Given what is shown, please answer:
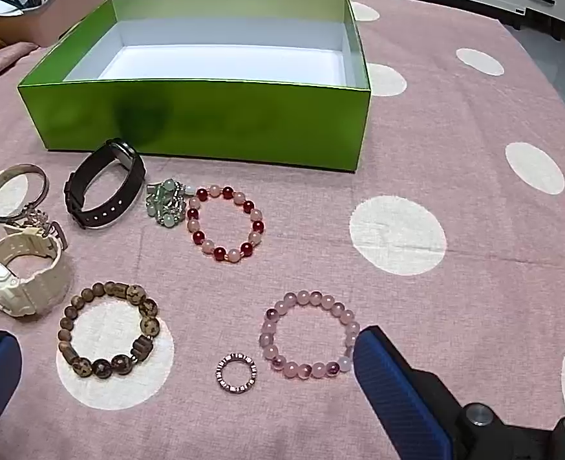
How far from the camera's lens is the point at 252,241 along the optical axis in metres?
0.259

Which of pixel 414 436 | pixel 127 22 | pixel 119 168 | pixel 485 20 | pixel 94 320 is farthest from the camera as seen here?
pixel 485 20

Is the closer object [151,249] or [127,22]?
[151,249]

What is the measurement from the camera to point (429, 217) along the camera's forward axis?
284 millimetres

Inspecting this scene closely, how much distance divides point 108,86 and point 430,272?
26.1 cm

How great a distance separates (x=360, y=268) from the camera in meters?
0.255

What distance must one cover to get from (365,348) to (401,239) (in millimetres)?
169

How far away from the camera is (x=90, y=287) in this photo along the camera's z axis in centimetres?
23.4

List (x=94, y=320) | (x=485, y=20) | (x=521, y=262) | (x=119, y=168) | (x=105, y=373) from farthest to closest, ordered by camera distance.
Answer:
(x=485, y=20) > (x=119, y=168) > (x=521, y=262) > (x=94, y=320) > (x=105, y=373)

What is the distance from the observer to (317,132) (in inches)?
10.99

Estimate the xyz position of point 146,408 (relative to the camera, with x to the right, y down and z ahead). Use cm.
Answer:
(-6.9, 9.8, 19.1)

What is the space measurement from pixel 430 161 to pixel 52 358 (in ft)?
1.051

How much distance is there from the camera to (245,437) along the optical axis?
186 millimetres

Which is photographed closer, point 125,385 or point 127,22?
point 125,385

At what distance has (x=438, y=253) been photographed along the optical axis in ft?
0.867

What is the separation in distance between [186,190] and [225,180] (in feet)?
0.102

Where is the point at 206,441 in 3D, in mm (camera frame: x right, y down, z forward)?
(-34, 110, 183)

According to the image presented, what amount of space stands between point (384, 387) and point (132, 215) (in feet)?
0.744

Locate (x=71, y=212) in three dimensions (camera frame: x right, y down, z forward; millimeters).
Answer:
(-145, -12, 248)

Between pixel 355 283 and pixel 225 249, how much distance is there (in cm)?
8.6

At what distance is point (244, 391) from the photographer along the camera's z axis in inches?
7.97

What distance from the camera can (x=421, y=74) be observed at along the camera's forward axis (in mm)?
413

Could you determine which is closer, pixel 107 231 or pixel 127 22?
pixel 107 231
